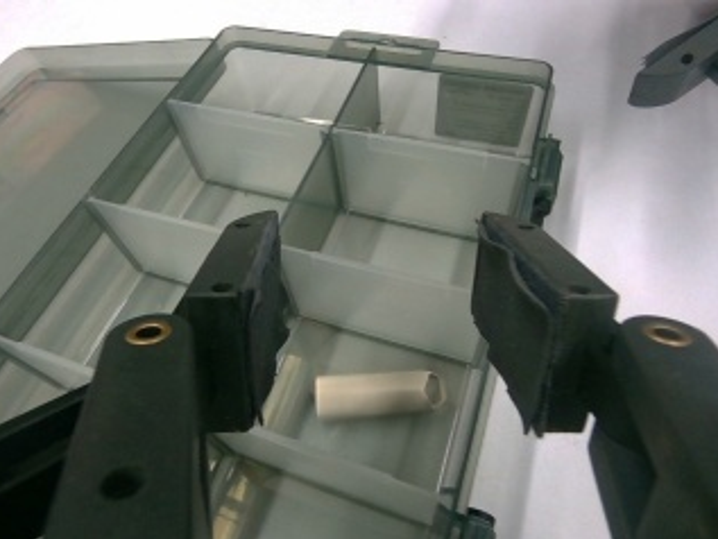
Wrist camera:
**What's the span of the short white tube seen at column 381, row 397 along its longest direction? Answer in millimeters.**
about 39mm

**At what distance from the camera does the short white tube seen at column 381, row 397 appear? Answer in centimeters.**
about 14.6cm

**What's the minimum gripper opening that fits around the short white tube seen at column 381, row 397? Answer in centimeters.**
about 1.3cm

